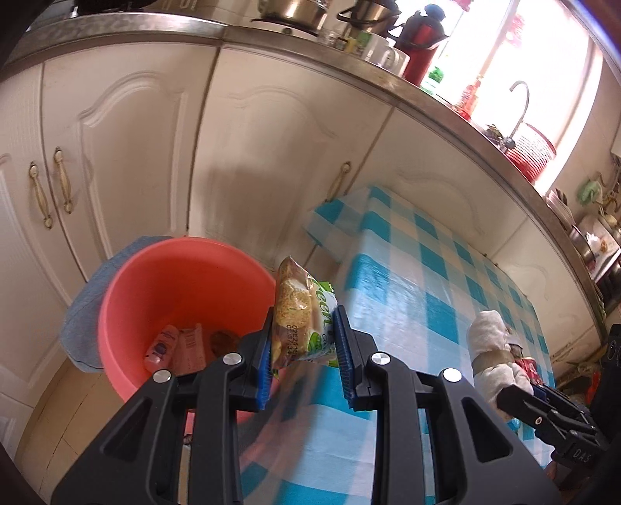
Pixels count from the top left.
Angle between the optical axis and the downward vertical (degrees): 51
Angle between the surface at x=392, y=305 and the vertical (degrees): 90
